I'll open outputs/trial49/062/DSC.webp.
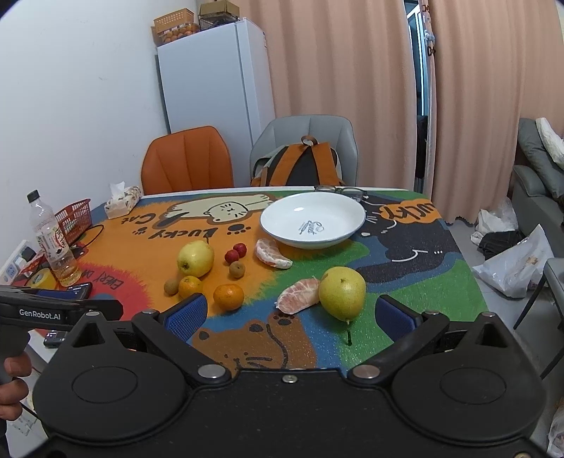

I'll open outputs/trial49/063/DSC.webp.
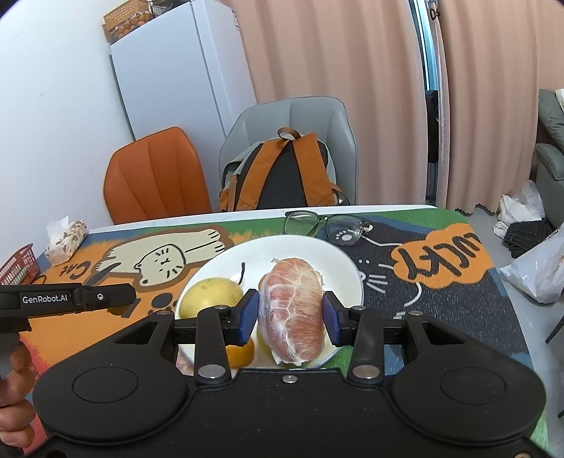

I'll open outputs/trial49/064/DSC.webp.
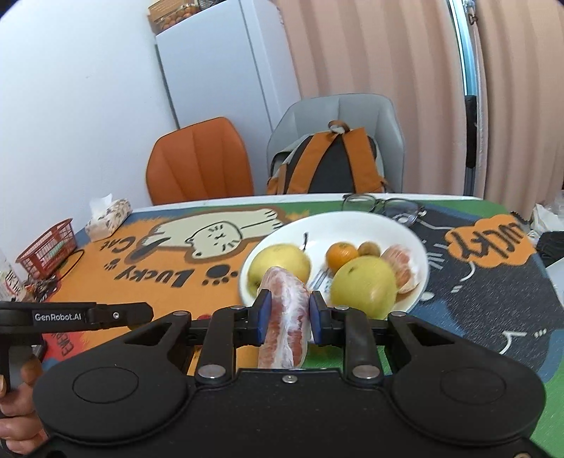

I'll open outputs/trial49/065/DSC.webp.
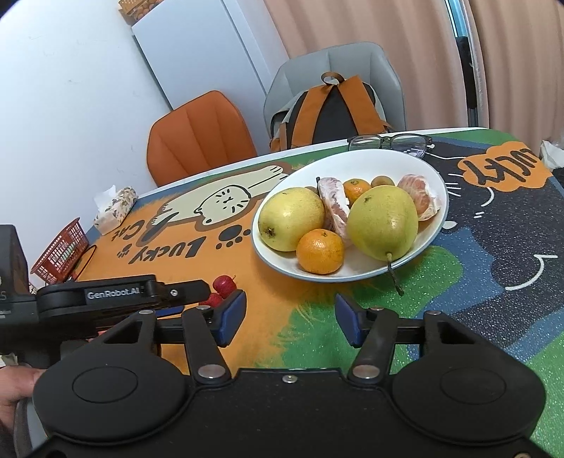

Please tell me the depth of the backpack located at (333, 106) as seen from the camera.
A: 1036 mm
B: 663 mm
B

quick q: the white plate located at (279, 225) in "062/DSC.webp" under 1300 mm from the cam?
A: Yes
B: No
A

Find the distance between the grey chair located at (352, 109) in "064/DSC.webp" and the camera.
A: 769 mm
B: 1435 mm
A

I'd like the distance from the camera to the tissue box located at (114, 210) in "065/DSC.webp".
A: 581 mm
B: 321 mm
A

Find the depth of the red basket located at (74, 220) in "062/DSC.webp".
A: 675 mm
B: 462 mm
A

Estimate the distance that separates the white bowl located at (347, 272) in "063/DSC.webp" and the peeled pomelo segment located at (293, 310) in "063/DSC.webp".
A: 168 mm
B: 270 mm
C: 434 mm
A

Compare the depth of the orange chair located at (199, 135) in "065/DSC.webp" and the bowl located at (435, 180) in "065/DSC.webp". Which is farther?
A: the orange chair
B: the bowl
A

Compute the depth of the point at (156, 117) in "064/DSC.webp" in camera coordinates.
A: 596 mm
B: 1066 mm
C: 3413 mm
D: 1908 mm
B

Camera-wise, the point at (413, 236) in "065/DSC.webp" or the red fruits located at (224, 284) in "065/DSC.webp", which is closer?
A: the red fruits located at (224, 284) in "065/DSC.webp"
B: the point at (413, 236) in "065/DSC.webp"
B

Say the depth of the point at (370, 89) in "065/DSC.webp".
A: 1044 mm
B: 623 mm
B

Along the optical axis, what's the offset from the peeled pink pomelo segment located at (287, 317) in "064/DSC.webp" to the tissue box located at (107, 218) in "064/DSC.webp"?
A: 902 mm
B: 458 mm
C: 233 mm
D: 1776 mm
B

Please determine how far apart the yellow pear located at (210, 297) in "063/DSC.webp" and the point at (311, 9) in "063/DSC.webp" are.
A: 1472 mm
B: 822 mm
A

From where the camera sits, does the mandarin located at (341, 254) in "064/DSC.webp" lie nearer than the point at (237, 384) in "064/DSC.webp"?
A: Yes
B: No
B

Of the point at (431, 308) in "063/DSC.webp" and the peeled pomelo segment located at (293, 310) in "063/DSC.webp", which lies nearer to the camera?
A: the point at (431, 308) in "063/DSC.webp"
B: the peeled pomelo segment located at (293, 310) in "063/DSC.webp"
B

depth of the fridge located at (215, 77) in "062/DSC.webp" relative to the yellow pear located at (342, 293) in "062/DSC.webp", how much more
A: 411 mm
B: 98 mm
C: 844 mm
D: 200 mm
C

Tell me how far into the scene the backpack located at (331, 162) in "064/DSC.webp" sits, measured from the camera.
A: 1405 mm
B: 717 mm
B

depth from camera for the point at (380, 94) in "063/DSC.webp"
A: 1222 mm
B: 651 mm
A

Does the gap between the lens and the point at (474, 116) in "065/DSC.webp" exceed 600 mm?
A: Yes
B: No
A

